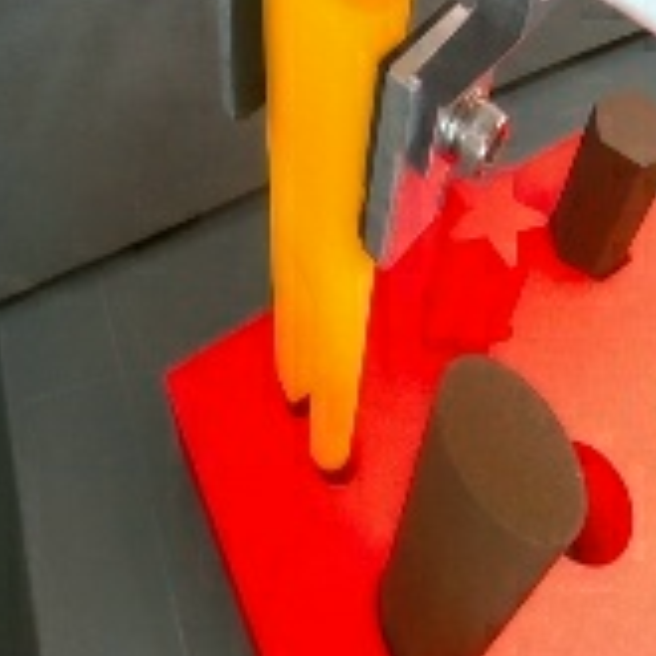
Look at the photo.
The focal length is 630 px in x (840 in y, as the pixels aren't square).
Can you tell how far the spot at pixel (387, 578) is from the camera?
19.3 cm from the camera.
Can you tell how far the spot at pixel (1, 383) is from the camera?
29.3 cm from the camera.
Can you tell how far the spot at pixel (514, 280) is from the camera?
22.6 cm from the camera.
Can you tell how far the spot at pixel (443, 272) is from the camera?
22.6 cm from the camera.
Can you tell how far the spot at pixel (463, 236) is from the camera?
21.4 cm from the camera.
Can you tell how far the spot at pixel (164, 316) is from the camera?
31.5 cm from the camera.
